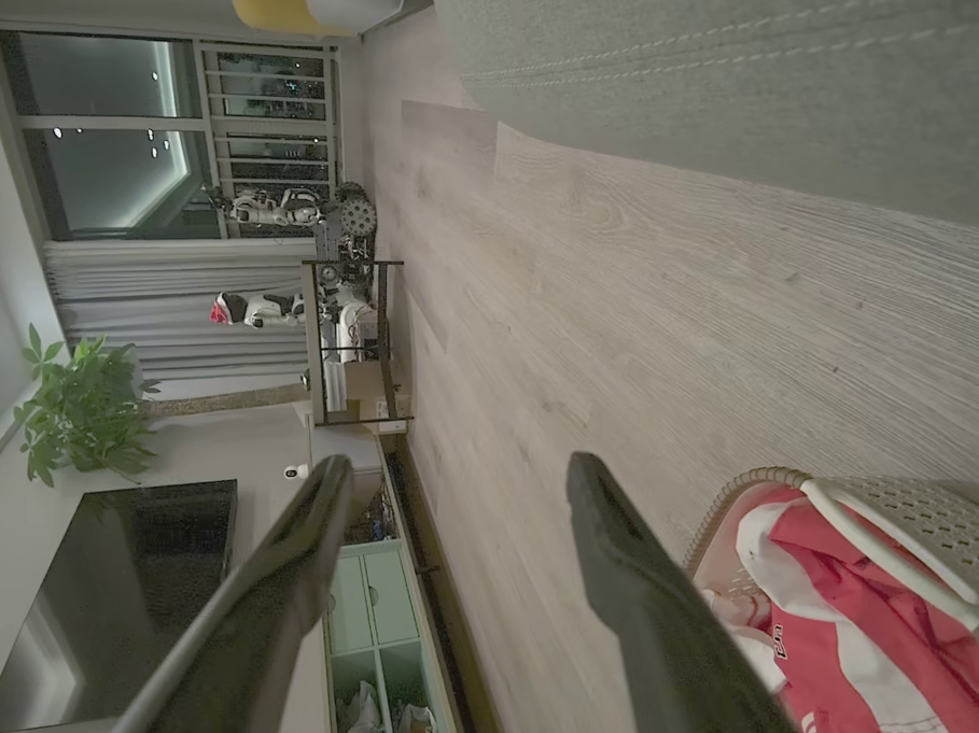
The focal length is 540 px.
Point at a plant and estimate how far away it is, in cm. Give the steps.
Location: (84, 418)
Edges: (17, 406), (141, 401)
Apparent size = √((141 − 17)² + (406 − 401)²) = 124 px
Real size ≈ 80.7 cm
Depth = focal length × real size ÷ apparent size = 540 × 80.7 ÷ 124 = 351.4 cm
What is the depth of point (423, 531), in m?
2.63
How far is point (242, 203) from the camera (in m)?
3.28
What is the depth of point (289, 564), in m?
0.10
